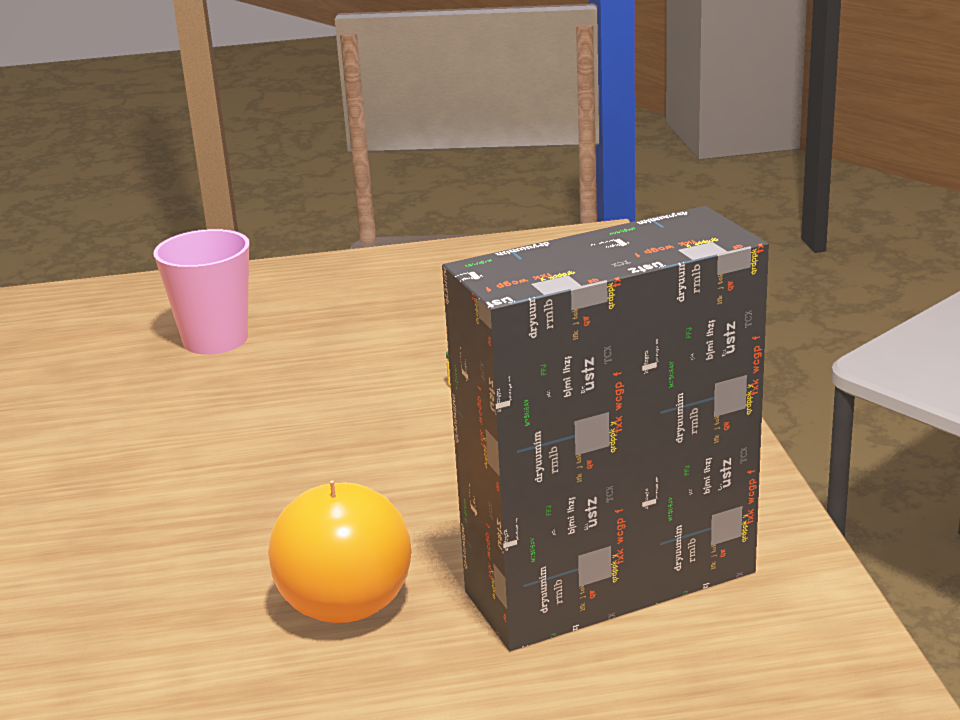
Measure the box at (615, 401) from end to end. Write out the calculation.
Real span ≈ 22.4 cm
Endpoints: (603, 228), (630, 612)
Apparent span = √((630 - 603)² + (612 - 228)²) = 385 px
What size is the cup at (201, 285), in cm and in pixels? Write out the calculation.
Real span ≈ 10.3 cm
Endpoints: (201, 230), (201, 353)
Apparent span = 353 - 230 = 123 px
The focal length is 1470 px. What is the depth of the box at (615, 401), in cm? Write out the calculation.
Depth = focal length · real span / apparent span = 1470 · 22.4 / 385 = 85.5 cm
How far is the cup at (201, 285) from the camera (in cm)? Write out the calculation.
Depth = focal length · real span / apparent span = 1470 · 10.3 / 123 = 123.1 cm
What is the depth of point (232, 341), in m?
1.184
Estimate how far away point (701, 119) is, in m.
4.080
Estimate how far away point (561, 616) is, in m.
0.833
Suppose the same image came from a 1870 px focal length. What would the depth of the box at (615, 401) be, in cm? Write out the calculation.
Depth = focal length · real span / apparent span = 1870 · 22.4 / 385 = 108.8 cm
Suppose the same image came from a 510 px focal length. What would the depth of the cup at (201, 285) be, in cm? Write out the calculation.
Depth = focal length · real span / apparent span = 510 · 10.3 / 123 = 42.7 cm
